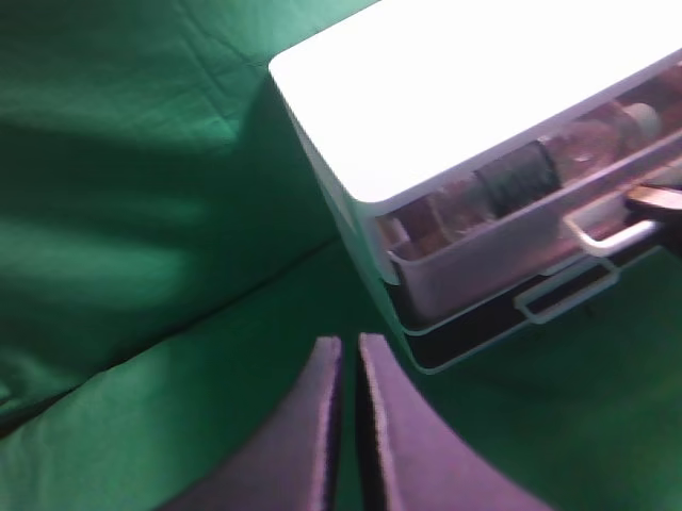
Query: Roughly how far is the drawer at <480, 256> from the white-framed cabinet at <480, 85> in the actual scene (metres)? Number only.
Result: 0.144
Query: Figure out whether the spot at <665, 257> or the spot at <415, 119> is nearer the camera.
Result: spot at <415, 119>
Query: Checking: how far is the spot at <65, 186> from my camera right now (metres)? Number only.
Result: 0.525
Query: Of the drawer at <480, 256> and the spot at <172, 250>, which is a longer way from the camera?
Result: spot at <172, 250>
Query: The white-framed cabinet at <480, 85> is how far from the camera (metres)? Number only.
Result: 0.409
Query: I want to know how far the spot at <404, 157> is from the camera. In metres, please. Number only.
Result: 0.383
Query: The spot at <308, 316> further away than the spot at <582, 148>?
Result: Yes.
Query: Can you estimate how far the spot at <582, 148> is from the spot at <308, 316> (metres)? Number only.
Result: 0.395
